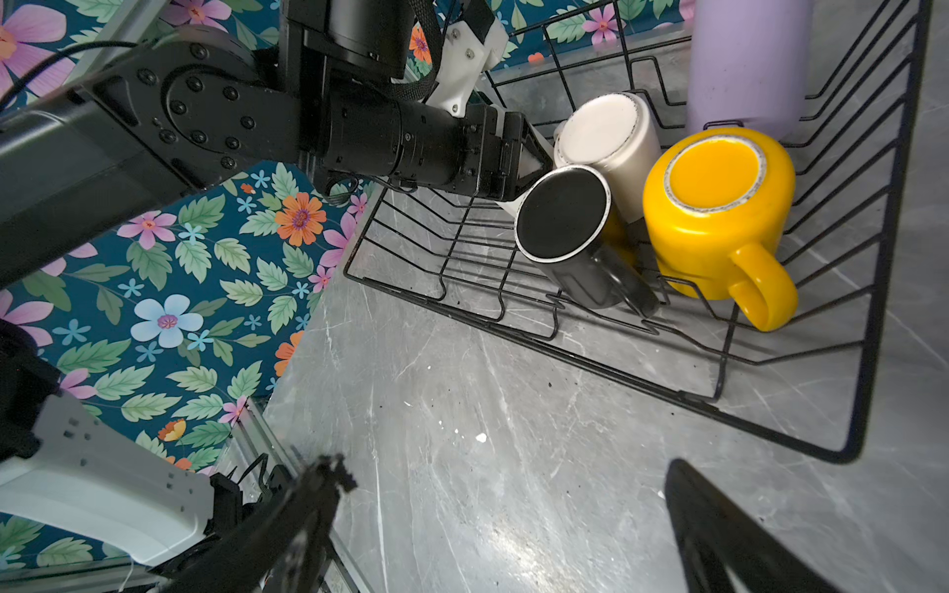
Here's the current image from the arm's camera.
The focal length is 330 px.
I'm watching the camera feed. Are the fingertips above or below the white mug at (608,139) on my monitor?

below

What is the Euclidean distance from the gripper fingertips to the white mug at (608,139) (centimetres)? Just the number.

25.6

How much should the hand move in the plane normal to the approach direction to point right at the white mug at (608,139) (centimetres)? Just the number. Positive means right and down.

9.4, -6.6

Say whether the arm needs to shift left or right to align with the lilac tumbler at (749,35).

right

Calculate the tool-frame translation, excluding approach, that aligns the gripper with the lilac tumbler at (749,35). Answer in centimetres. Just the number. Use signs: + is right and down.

16.8, -12.7

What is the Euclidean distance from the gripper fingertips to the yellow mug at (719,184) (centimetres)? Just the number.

19.6

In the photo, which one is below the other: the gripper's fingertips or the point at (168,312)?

the gripper's fingertips

